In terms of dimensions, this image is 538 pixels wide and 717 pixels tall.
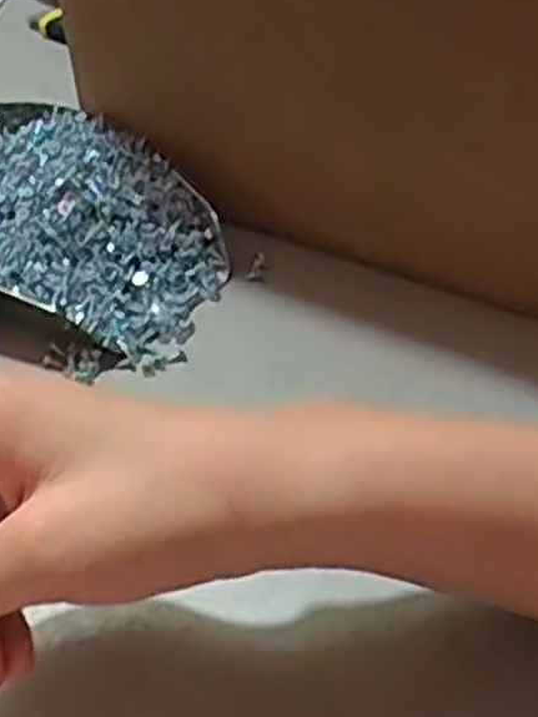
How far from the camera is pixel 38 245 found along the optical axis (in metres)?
0.454

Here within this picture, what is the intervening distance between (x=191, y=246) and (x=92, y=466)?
0.797 ft

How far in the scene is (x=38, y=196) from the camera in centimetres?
46.5

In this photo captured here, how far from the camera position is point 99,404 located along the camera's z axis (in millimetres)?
263

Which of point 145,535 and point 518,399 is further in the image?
point 518,399

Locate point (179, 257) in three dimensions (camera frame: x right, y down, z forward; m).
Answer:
(-0.044, -0.049, 0.473)

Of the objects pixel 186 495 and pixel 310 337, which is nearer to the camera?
pixel 186 495

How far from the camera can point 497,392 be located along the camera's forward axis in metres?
0.413

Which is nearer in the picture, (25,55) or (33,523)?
(33,523)

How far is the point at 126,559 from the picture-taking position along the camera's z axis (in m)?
0.240

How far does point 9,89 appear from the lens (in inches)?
25.22

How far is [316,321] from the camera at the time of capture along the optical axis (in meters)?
0.446

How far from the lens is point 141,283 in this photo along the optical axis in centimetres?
46.3

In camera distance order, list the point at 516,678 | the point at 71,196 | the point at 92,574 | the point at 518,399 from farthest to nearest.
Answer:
the point at 71,196, the point at 518,399, the point at 516,678, the point at 92,574

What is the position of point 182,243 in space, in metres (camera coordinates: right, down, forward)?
(-0.043, -0.056, 0.475)

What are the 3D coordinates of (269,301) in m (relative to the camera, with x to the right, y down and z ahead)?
(0.000, -0.027, 0.455)

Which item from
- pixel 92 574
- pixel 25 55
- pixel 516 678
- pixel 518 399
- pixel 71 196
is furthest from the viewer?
pixel 25 55

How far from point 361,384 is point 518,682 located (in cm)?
14.8

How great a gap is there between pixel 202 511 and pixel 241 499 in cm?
1.1

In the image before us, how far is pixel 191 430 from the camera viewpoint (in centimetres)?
26.0

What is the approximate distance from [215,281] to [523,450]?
0.729ft

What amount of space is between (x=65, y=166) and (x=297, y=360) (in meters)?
0.155

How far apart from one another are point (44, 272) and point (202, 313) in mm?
76
